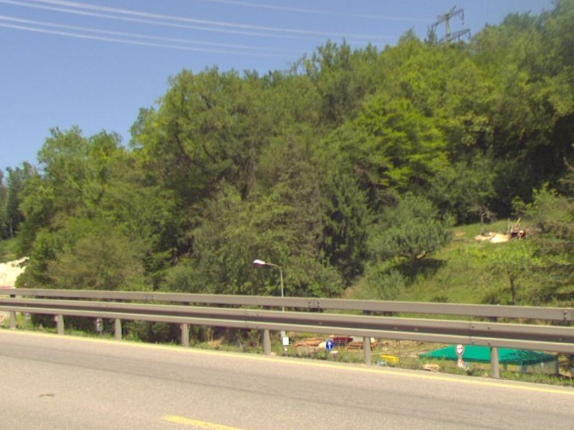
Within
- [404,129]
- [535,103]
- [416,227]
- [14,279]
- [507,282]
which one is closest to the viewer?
[14,279]

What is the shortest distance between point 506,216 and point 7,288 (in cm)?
6553

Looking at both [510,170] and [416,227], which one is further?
[510,170]

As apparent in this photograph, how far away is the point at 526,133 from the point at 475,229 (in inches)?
407

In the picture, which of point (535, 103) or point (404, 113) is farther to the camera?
point (404, 113)

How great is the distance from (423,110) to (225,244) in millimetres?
27871

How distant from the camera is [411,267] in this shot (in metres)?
63.1

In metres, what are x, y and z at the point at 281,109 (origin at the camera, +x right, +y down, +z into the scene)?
(-0.64, -10.90, 79.58)

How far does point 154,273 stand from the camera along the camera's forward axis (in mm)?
75275

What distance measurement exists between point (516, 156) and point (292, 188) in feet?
78.9

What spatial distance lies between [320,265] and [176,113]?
23128 millimetres

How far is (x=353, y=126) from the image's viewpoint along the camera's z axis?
72.8 metres

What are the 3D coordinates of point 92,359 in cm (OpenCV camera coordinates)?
(-301, 218, 1127)

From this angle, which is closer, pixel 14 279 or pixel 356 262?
pixel 14 279

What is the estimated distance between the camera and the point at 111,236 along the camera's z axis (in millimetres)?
68870

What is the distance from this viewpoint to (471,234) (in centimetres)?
6725

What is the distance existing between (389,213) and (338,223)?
6.98 metres

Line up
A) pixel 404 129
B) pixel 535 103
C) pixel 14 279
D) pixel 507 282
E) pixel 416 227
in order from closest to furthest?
1. pixel 14 279
2. pixel 507 282
3. pixel 416 227
4. pixel 535 103
5. pixel 404 129

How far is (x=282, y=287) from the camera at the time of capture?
185ft

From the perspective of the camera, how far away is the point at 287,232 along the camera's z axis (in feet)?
196

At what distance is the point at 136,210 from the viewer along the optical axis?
248 ft

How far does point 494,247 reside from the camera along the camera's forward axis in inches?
2416

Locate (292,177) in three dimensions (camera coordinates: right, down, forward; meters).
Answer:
(0.38, -2.99, 61.46)
